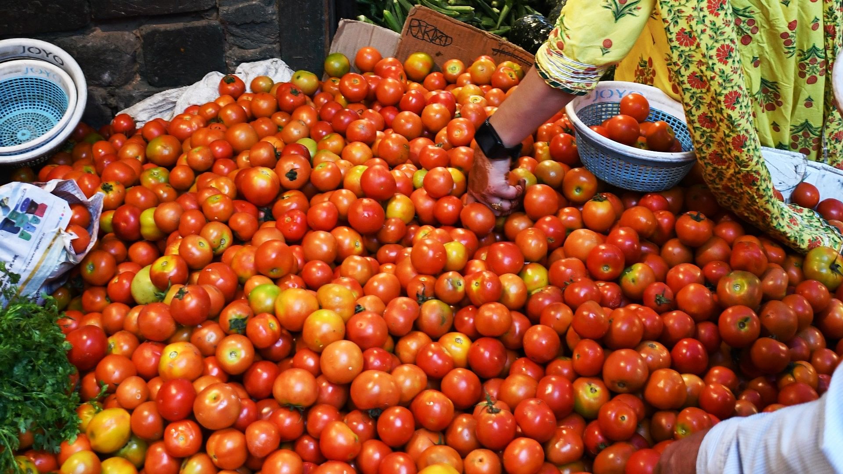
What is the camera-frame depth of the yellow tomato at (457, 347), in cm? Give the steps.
Edges: (455, 331), (455, 367)
Physical size across the line of sight: about 13.6 cm
Apparent size = 367 - 331 = 36 px
Focal length: about 630 px
Distance = focal length * physical size / apparent size = 630 * 13.6 / 36 = 238.0 cm
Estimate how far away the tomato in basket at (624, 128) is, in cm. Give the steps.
Edges: (605, 128), (640, 128)
Physical size across the line of sight: about 15.8 cm
Apparent size = 640 - 605 = 35 px
Distance = focal length * physical size / apparent size = 630 * 15.8 / 35 = 284.4 cm
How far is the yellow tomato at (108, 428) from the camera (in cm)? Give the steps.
Edges: (108, 408), (108, 453)
Physical size across the line of sight: about 14.5 cm
Apparent size = 453 - 408 = 45 px
Distance = focal length * physical size / apparent size = 630 * 14.5 / 45 = 203.0 cm
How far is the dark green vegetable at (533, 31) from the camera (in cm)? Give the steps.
Edges: (540, 14), (521, 47)
Physical size across the line of sight: about 27.6 cm
Apparent size = sqrt((540 - 521)^2 + (47 - 14)^2) = 38 px
Distance = focal length * physical size / apparent size = 630 * 27.6 / 38 = 457.6 cm
